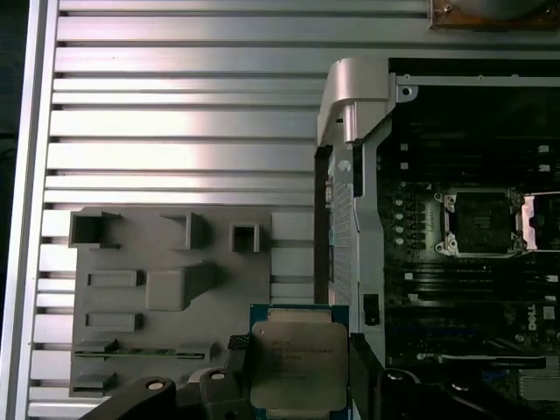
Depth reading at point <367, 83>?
About 232 mm
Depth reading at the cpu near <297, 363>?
About 151 mm
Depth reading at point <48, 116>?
About 412 mm
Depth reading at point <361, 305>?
About 220 mm
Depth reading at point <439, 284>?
About 366 mm
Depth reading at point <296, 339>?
About 152 mm
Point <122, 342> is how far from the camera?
About 380 mm
